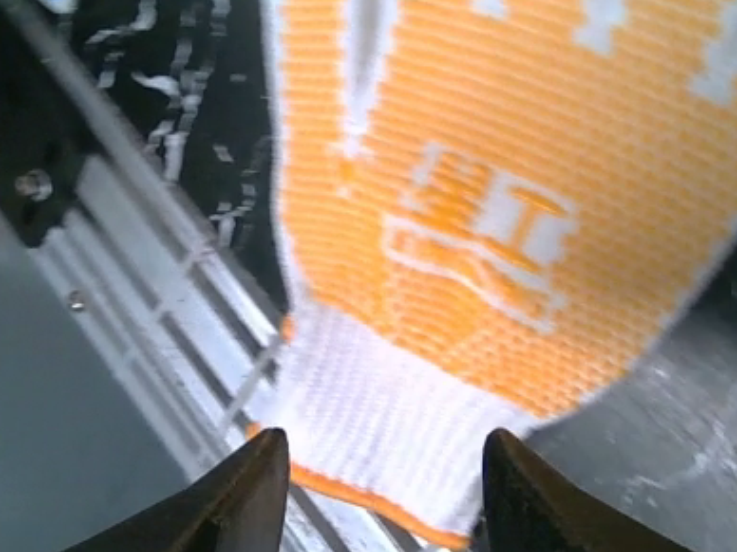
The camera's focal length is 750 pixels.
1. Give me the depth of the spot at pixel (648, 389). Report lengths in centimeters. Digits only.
18.9
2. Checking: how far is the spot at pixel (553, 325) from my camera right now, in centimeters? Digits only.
18.5
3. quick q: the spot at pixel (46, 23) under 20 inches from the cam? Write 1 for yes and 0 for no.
1
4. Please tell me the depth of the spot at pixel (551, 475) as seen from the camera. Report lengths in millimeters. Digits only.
112
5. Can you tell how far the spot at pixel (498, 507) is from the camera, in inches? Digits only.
4.6
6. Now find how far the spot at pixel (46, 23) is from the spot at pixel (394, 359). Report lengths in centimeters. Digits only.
21.1
